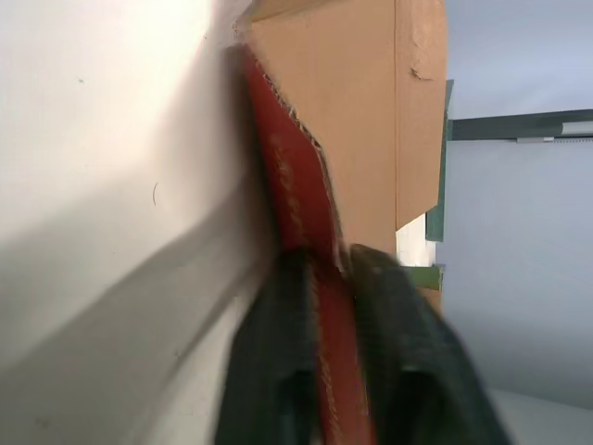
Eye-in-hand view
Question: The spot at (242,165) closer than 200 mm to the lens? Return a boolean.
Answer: true

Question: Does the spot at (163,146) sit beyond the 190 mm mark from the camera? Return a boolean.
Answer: false

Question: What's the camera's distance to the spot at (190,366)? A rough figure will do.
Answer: Roughly 90 mm from the viewpoint.

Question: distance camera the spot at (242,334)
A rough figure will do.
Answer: Close to 65 mm.

